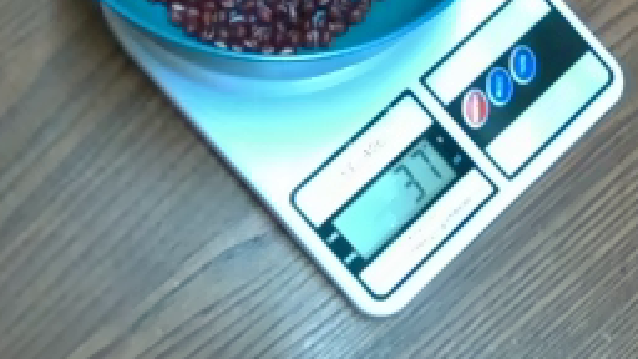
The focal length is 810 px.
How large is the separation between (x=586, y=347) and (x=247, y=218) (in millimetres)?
148

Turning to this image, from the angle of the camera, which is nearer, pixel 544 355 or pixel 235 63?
pixel 235 63

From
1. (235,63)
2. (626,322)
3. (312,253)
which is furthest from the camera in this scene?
(626,322)

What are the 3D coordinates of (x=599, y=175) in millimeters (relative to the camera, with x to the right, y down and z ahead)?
(120, -2, 350)

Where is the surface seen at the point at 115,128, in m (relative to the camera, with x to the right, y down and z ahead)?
(-0.086, -0.022, 0.339)

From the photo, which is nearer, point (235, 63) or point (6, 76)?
point (235, 63)

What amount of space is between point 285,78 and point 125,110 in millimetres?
90

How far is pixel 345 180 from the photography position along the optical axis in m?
0.320

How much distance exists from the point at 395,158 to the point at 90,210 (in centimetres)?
12.6

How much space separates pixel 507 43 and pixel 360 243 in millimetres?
105

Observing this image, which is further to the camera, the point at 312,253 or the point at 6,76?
the point at 6,76

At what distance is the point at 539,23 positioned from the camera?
0.342 meters

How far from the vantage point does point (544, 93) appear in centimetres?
33.9

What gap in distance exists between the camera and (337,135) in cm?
32.2

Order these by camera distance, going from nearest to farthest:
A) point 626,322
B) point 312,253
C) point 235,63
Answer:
1. point 235,63
2. point 312,253
3. point 626,322

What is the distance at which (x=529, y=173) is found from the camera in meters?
0.333

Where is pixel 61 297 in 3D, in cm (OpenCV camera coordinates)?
(-10.3, 4.7, 32.2)

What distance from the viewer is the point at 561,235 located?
0.343 meters

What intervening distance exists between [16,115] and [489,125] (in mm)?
198

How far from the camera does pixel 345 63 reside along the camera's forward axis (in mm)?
271

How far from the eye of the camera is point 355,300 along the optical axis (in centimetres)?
31.5

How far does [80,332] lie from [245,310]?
2.58 inches

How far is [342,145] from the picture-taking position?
0.322 metres
